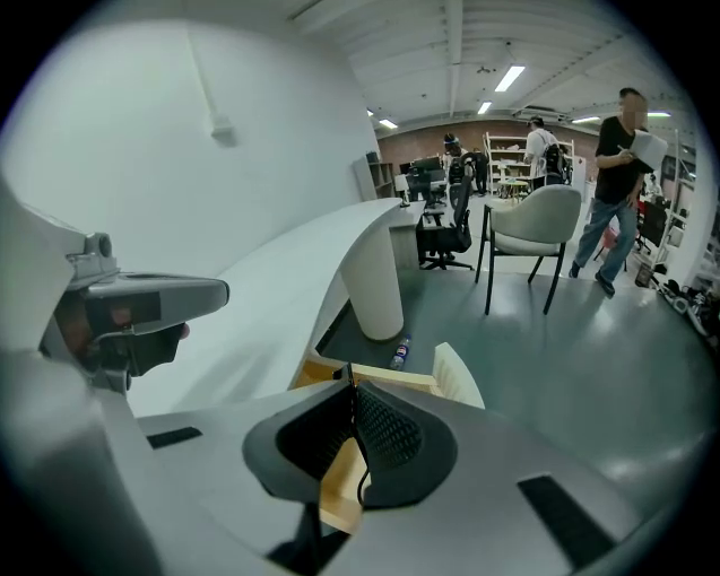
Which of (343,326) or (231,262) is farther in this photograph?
(343,326)

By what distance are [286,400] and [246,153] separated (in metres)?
0.951

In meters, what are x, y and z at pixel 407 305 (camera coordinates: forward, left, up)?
(1.233, -0.349, -0.128)

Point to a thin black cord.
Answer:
(360, 485)

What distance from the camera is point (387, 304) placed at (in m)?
0.880

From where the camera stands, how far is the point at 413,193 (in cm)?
309.8

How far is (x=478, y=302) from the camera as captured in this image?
105.9cm

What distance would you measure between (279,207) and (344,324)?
0.862 m

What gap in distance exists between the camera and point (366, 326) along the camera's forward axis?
98.9 centimetres

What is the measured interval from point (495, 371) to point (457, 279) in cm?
81.4

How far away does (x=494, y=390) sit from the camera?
0.607 meters

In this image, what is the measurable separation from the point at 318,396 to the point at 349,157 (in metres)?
1.682

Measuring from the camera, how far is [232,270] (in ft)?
1.682

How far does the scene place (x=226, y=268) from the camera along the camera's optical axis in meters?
0.567

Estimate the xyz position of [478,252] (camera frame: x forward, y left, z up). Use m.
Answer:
(1.903, -1.488, 0.457)

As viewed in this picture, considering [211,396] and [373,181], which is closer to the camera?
[211,396]

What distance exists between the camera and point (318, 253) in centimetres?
37.1

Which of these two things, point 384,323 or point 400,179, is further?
point 400,179
